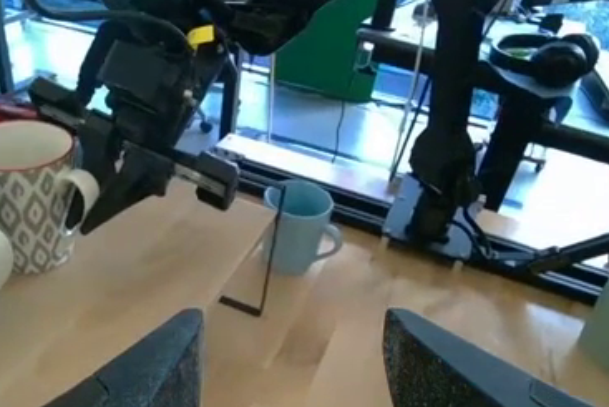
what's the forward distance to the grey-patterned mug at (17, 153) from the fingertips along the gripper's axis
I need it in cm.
31.0 cm
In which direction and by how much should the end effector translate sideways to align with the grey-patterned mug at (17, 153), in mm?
left by 184 mm
